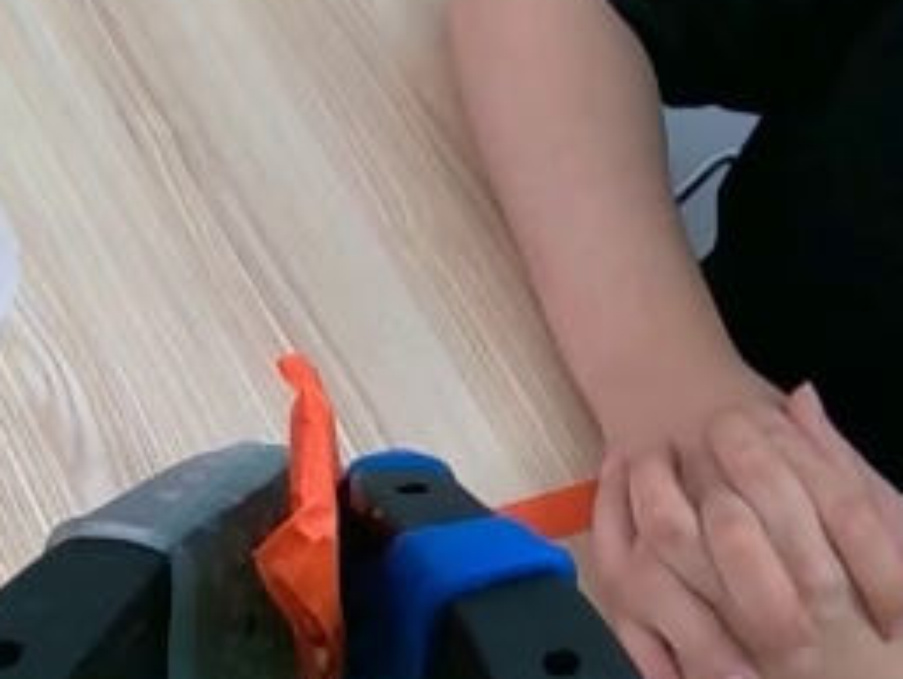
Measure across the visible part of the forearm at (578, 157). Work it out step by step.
True span ~ 7.7 cm
Endpoints: (497, 191), (659, 124)
Span in pixels = sqrt((659 - 497)**2 + (191 - 124)**2) = 175 px
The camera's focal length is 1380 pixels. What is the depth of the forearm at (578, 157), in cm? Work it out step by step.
Depth = focal length * true span / span in pixels = 1380 * 7.7 / 175 = 60.7 cm
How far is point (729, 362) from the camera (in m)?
0.544
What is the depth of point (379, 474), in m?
0.124
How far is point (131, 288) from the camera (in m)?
0.506
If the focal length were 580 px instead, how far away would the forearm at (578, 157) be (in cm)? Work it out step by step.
Depth = focal length * true span / span in pixels = 580 * 7.7 / 175 = 25.5 cm
